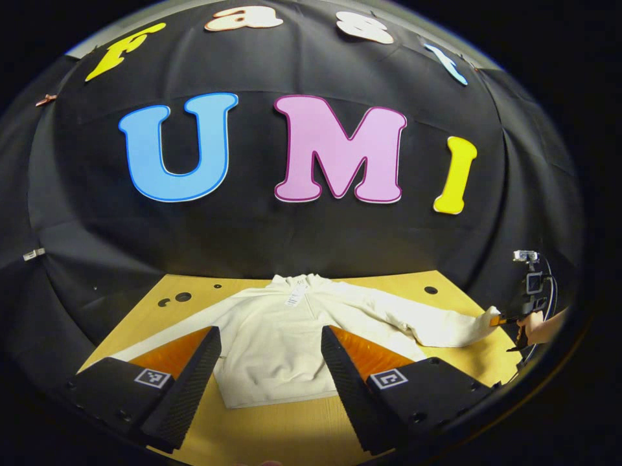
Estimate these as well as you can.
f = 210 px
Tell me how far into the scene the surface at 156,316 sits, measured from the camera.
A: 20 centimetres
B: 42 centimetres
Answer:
B
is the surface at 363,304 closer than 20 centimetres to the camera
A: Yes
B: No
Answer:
B
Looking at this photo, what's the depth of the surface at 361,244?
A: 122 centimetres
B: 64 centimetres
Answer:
B
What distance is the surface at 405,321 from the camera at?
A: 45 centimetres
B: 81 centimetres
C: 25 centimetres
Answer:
A
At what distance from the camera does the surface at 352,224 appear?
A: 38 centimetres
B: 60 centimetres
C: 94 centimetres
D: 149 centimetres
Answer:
B
